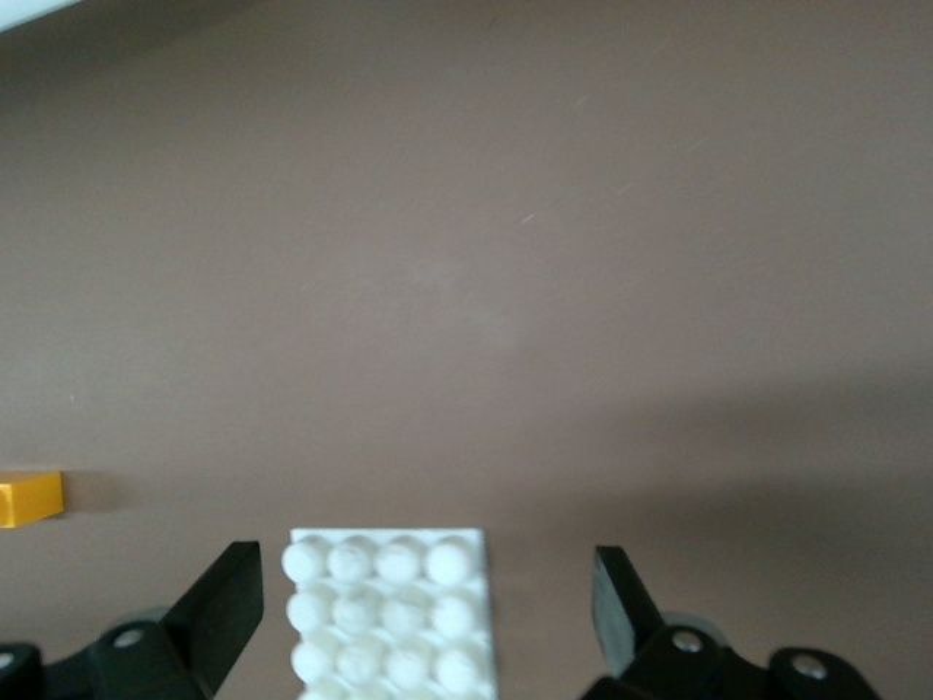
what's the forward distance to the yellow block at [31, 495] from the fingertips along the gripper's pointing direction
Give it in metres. Around 0.236m forward.
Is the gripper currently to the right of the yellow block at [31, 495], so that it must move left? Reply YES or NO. YES
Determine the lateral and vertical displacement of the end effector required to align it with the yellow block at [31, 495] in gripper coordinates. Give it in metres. Go 0.304m left and 0.071m down.
